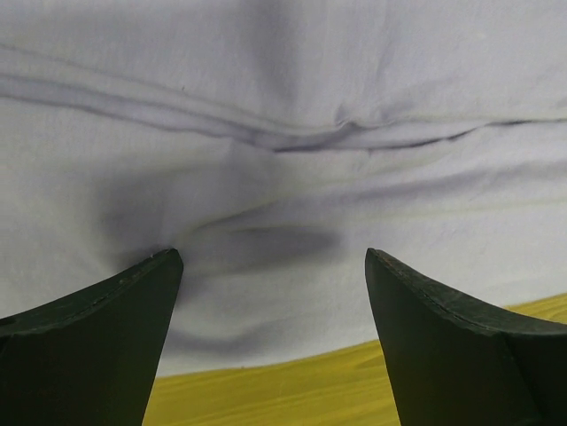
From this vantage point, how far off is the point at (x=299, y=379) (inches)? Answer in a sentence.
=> In this image, the depth of the point at (x=299, y=379) is roughly 8.0 in.
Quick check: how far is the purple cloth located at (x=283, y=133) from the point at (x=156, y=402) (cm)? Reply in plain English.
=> Straight-line distance, the purple cloth located at (x=283, y=133) to the point at (x=156, y=402): 15.5 cm.
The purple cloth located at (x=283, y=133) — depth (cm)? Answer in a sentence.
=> The camera sees the purple cloth located at (x=283, y=133) at a depth of 14.6 cm.
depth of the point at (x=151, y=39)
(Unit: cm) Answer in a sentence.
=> Along the camera's viewing axis, the point at (x=151, y=39) is 12.2 cm out.
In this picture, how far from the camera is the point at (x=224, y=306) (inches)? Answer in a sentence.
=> In camera coordinates, the point at (x=224, y=306) has a depth of 6.7 in.
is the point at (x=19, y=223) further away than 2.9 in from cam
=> yes
